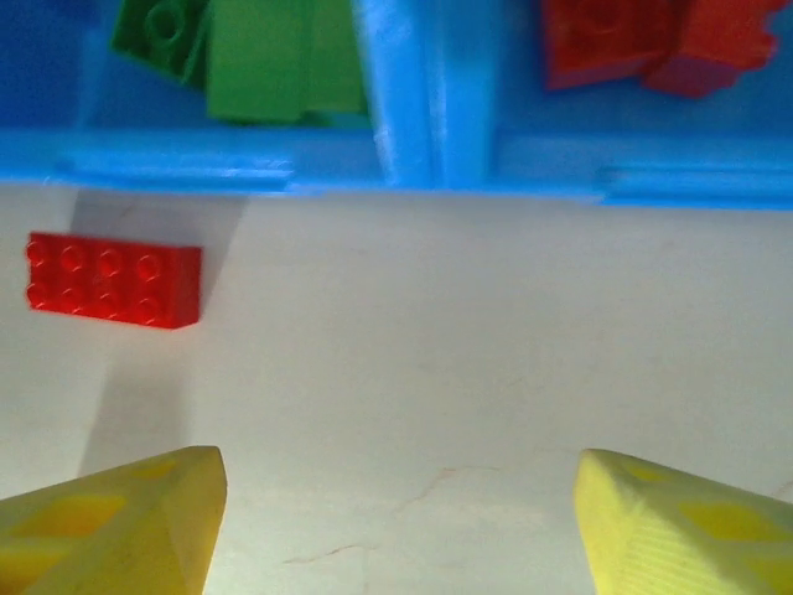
Distance from the fingertips to the divider near (409,163): 70 mm.
